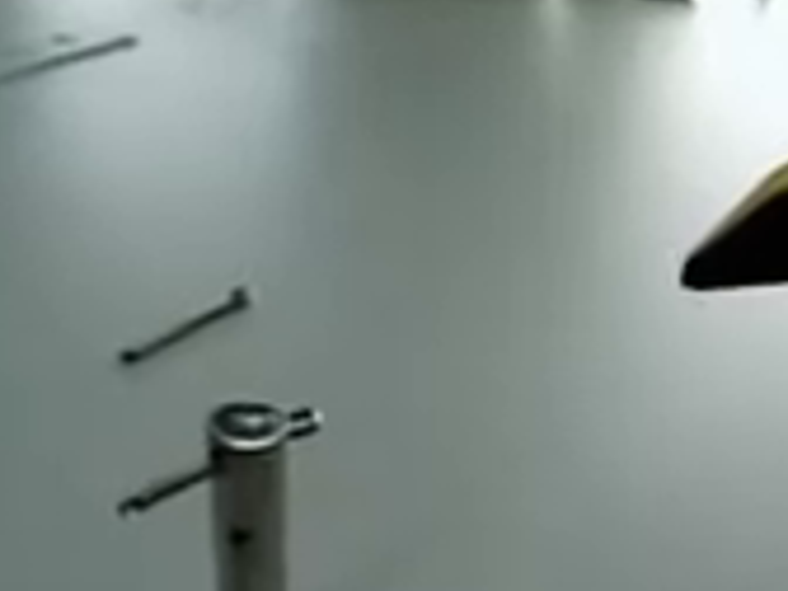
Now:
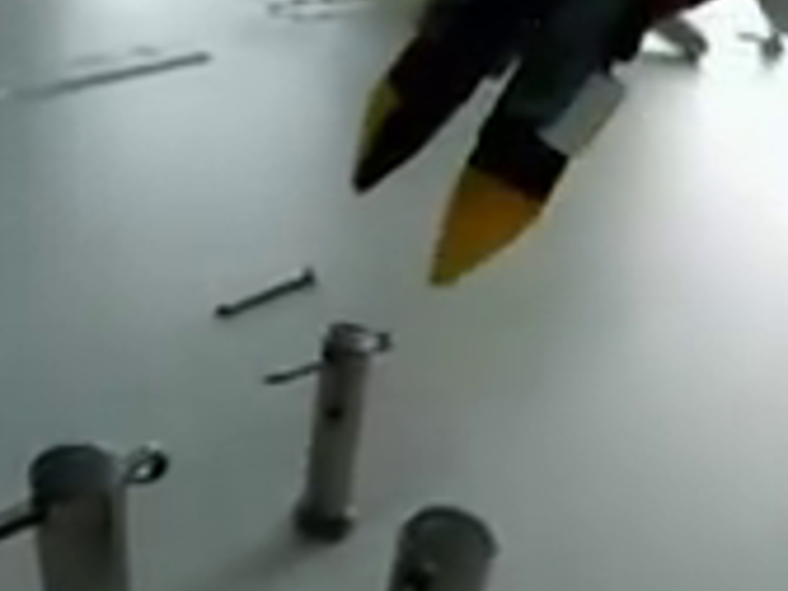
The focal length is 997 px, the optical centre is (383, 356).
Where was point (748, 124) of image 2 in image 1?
[748, 63]
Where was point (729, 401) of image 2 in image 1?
[784, 412]
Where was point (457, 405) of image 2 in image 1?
[435, 460]
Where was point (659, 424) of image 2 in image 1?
[701, 457]
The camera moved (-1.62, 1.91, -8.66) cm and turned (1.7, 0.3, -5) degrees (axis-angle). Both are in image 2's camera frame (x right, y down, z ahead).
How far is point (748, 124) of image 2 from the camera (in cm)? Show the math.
Same point in image 1: (748, 63)
Lens distortion: too large to triangulate
Depth ≈ 75.4 cm
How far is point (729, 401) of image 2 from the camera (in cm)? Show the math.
Same point in image 1: (784, 412)
Lens distortion: too large to triangulate
Depth ≈ 37.9 cm
